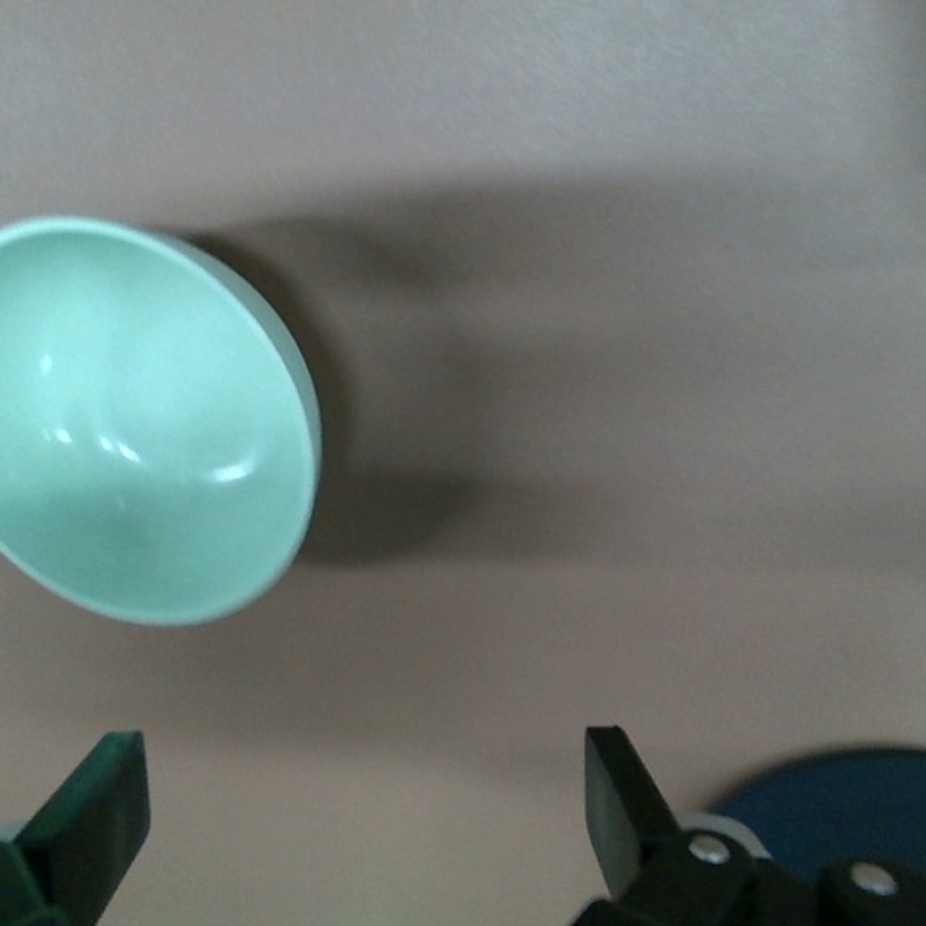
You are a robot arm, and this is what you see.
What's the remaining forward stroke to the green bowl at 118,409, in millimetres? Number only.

138

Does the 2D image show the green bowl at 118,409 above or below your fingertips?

above

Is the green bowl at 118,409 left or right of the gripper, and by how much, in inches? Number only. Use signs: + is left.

4.1

